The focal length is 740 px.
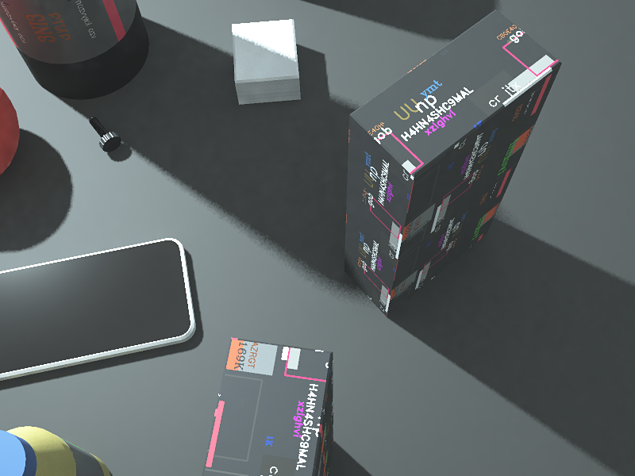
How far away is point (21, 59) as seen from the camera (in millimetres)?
540

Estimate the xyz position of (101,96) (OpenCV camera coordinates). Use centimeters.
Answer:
(-15.3, -10.0, 52.4)

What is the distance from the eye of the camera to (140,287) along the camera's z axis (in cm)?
45.3

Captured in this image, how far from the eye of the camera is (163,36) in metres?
0.546

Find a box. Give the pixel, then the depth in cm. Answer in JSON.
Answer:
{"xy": [439, 156], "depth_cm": 29.8}

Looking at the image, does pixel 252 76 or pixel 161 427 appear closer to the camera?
pixel 161 427

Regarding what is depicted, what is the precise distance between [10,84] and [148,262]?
18.3 centimetres

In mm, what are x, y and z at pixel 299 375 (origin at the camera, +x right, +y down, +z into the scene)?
(-6, 47, 255)

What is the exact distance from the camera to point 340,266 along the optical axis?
0.465 m

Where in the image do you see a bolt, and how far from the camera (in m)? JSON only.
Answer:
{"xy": [106, 137], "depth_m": 0.493}

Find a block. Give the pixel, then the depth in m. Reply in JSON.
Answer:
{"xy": [265, 62], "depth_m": 0.500}

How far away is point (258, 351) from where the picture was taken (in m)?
0.259

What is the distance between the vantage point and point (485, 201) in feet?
1.328

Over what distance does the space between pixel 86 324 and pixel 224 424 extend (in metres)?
0.223

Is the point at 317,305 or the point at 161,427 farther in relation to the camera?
the point at 317,305

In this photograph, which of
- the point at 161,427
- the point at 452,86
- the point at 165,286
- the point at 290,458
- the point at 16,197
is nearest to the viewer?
the point at 290,458

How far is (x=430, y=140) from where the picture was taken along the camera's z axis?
0.987 feet

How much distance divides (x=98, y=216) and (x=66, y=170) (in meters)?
0.044

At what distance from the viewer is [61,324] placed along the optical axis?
0.445 meters

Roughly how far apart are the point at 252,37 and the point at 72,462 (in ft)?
0.983
